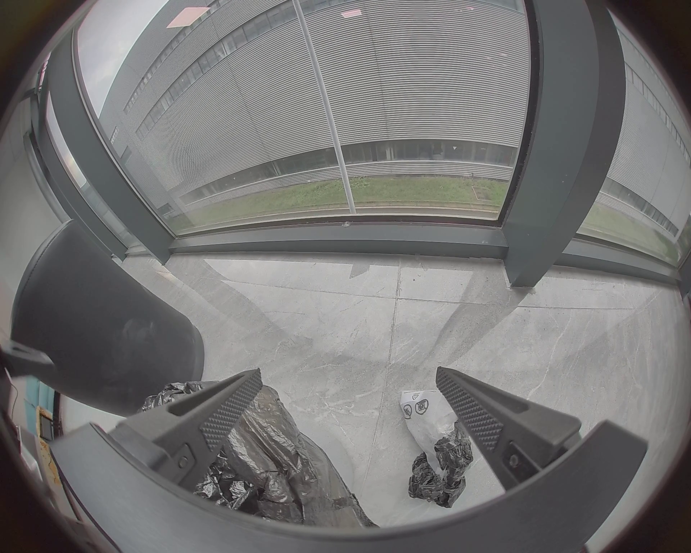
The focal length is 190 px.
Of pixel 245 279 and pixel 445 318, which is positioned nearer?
pixel 445 318

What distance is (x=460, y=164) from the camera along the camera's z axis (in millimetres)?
306

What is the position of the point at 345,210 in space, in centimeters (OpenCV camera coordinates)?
(0.6, -17.9, 48.7)

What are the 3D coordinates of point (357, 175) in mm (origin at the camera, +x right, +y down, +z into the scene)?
(32, -235, 400)

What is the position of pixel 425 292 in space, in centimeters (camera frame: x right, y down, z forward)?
(17.5, 3.2, 37.7)

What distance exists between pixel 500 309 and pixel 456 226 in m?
0.217

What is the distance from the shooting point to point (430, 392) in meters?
0.232

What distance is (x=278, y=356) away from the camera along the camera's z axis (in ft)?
1.192

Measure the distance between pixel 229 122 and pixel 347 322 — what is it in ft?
1.832

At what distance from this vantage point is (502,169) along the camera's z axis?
275mm

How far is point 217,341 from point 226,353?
0.051 meters

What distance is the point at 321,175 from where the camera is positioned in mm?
421

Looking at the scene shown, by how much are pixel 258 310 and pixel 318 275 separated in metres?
0.177

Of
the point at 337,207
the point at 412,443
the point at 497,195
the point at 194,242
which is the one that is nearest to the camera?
the point at 412,443

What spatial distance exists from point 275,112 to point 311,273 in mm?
391

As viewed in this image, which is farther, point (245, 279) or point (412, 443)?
point (245, 279)

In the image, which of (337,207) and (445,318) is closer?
(445,318)

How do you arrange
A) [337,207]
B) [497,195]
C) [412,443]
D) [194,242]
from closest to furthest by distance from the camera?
[412,443] → [497,195] → [337,207] → [194,242]

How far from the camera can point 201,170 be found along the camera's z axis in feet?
1.521

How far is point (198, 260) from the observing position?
68.2 centimetres

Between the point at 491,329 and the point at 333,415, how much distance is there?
33.3 cm

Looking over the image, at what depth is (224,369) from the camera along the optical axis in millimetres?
366

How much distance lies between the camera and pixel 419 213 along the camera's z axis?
43.3 centimetres
